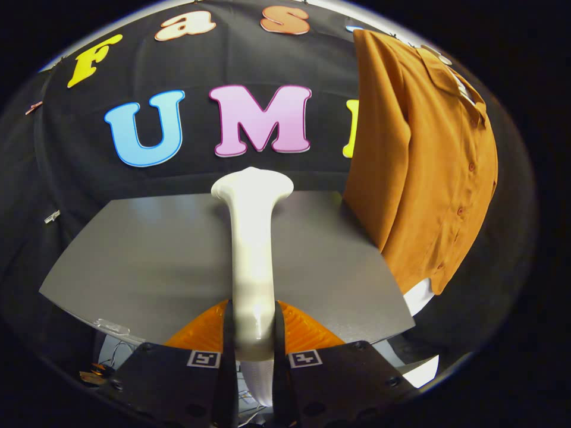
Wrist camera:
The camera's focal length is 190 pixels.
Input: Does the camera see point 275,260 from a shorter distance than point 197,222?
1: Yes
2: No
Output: 1
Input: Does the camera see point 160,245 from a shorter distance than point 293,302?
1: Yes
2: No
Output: 2
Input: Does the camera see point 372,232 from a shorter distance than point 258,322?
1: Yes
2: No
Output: 2
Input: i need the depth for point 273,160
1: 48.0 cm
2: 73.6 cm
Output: 2
